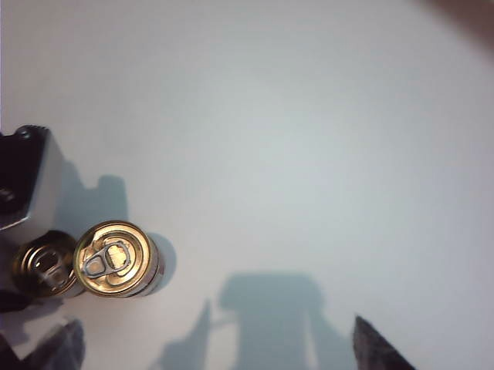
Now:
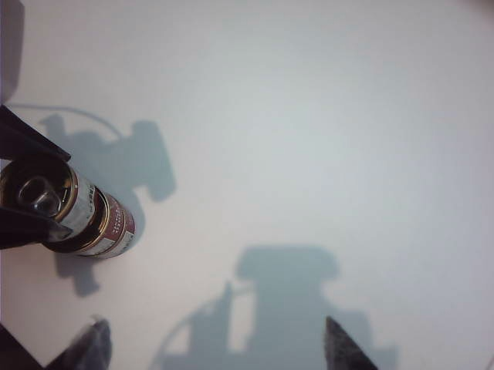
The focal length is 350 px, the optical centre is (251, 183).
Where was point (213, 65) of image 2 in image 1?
[267, 121]
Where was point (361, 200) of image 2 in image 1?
[411, 275]
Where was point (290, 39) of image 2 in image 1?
[344, 102]
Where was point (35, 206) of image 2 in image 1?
moved
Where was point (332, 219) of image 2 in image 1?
[380, 292]
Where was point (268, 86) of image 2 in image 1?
[321, 147]
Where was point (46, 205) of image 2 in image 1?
moved
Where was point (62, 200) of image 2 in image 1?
moved
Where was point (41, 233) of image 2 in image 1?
moved
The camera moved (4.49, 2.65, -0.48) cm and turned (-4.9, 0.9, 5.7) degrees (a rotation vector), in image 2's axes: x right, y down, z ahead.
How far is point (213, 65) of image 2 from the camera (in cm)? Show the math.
Match in image 1: (267, 121)
Lens distortion: small
With the camera's turn undone = (267, 121) rotated by (4.9, -0.9, -5.7) degrees = (254, 89)
Parallax in x = 254 - 213 = 41 px
Pixels from centre = 254 - 251 = 3 px
Depth = (focal length · move right - pixels from centre · move ahead) / parallax = (350 · 4.49 - 3 · (-0.48)) / 41 = (1571.5 - (-1.44)) / 41 = 1572.94 / 41 = 38.4 cm
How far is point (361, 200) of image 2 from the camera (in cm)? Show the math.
Match in image 1: (411, 275)
Lens distortion: small
With the camera's turn undone = (411, 275) rotated by (4.9, -0.9, -5.7) degrees = (408, 228)
Parallax in x = 408 - 361 = 47 px
Pixels from centre = 408 - 251 = 157 px
Depth = (focal length · move right - pixels from centre · move ahead) / parallax = (350 · 4.49 - 157 · (-0.48)) / 47 = (1571.5 - (-75.36)) / 47 = 1646.86 / 47 = 35.0 cm
